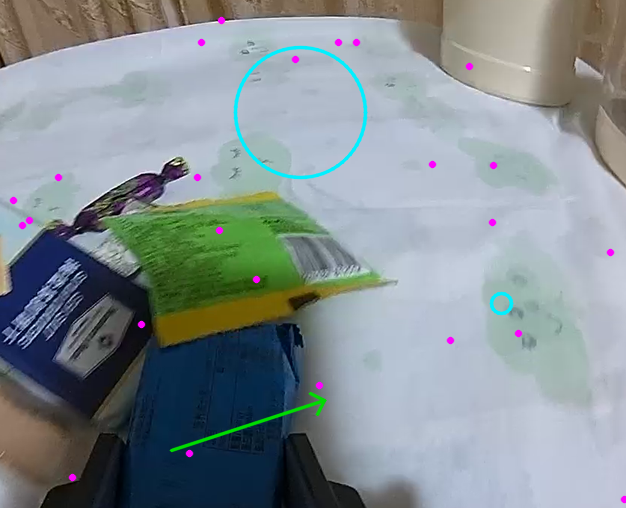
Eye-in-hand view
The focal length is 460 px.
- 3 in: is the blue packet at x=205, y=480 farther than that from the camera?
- yes
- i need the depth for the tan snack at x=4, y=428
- about 4.4 in
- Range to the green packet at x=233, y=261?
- about 5.9 in
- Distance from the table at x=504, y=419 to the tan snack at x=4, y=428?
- about 6.4 in
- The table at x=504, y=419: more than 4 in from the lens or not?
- yes
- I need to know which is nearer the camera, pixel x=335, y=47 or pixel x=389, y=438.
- pixel x=389, y=438
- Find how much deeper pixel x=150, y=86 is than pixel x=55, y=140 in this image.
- about 2.3 in
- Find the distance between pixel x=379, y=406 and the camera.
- about 5.6 in
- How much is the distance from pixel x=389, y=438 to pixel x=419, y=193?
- about 5.2 in
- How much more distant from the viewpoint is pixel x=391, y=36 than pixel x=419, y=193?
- about 7.6 in
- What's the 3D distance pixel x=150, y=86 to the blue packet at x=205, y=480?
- about 13.7 in
